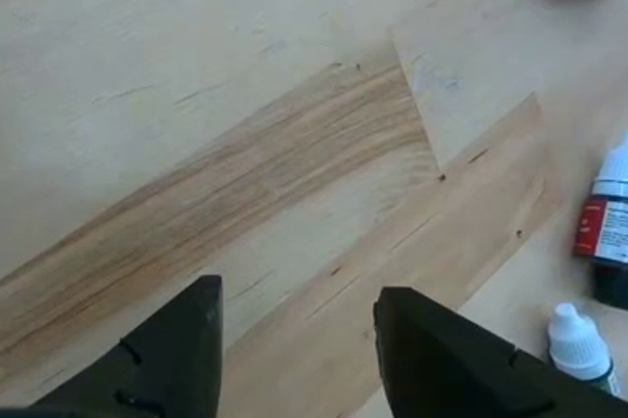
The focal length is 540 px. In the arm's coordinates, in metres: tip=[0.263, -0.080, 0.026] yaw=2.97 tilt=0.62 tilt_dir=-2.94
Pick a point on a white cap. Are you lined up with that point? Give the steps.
White cap: at (578, 352)
Spot straight below the gripper: (246, 278)
Offset right in the image ≈ 0.116 m
Offset up in the image ≈ -0.039 m
Image right, in the arm's axes = (cos(yaw), sin(yaw)) = (cos(2.97), sin(2.97)) = (-0.985, 0.171)
Image up, in the arm's axes = (-sin(yaw), cos(yaw)) = (-0.171, -0.985)
Move = offset right × image right + offset up × image up = 0.116 × (-0.985, 0.171) + (-0.039) × (-0.171, -0.985) = (-0.108, 0.058) m
New position = tip + move = (0.263, -0.080) + (-0.108, 0.058) = (0.155, -0.022) m
Length of the move = √((-0.108)² + 0.058²) = 0.123 m
Lined up (within 0.02 m)? 0.123 ≥ 0.02, so no
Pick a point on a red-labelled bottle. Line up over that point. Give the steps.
Red-labelled bottle: at (612, 222)
Spot straight below the gripper: (246, 278)
Offset right in the image ≈ 0.131 m
Offset up in the image ≈ 0.004 m
Image right, in the arm's axes = (cos(yaw), sin(yaw)) = (cos(2.97), sin(2.97)) = (-0.985, 0.171)
Image up, in the arm's axes = (-sin(yaw), cos(yaw)) = (-0.171, -0.985)
Move = offset right × image right + offset up × image up = 0.131 × (-0.985, 0.171) + 0.004 × (-0.171, -0.985) = (-0.130, 0.018) m
New position = tip + move = (0.263, -0.080) + (-0.130, 0.018) = (0.133, -0.062) m
Length of the move = √((-0.130)² + 0.018²) = 0.131 m
Already lined up (within 0.02 m)? 0.131 ≥ 0.02, so no
